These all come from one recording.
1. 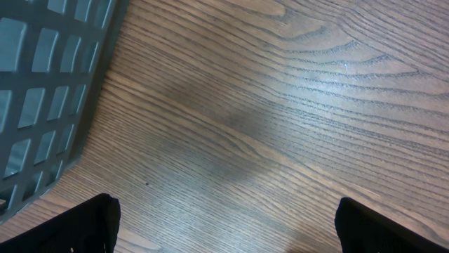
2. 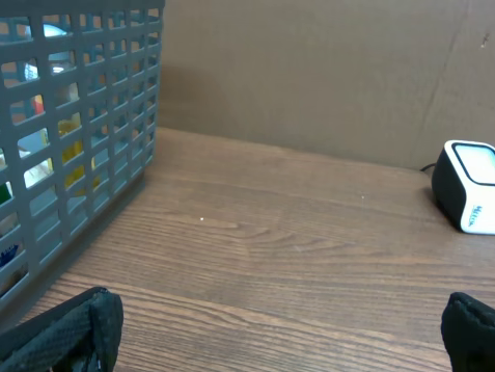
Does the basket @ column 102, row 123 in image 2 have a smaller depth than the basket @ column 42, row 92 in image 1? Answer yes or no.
no
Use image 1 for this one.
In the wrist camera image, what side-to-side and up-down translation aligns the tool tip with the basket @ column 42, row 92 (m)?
left 0.114 m, up 0.029 m
